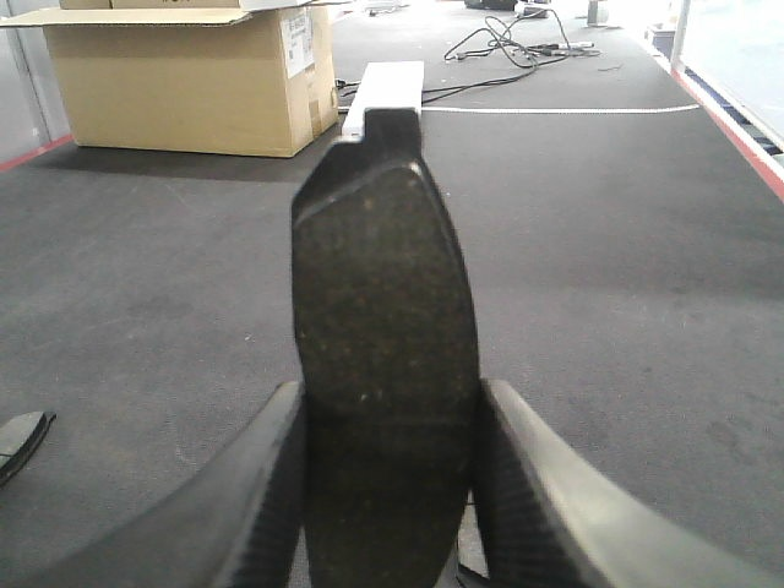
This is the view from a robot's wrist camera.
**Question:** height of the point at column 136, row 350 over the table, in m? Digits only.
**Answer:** 0.000

